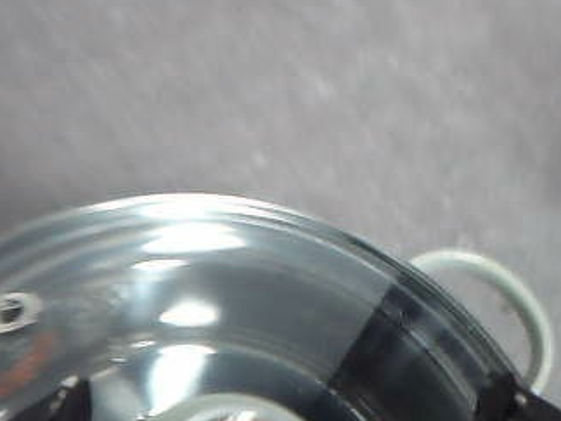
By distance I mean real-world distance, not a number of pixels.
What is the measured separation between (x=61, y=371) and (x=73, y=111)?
0.23 metres

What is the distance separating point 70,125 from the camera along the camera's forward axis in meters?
0.47

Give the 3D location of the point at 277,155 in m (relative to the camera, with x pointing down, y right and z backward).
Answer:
(-0.034, -0.002, -0.480)

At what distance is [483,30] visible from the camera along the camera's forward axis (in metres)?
0.56

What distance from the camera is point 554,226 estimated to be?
48.2cm

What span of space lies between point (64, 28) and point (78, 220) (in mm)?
266

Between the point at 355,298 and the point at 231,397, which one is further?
the point at 355,298

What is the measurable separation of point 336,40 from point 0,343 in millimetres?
340

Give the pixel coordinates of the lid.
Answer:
[170,330]

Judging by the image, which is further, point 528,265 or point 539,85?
point 539,85

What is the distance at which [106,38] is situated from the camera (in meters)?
0.51

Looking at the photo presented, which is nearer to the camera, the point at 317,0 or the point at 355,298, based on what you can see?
the point at 355,298

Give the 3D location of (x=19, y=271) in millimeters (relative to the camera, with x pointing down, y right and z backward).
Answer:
(21, -89, -269)

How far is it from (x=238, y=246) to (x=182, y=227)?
22mm

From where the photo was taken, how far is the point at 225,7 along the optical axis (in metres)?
0.54

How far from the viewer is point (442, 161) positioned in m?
0.50

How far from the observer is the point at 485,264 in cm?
32.1

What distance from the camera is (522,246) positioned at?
1.544 feet
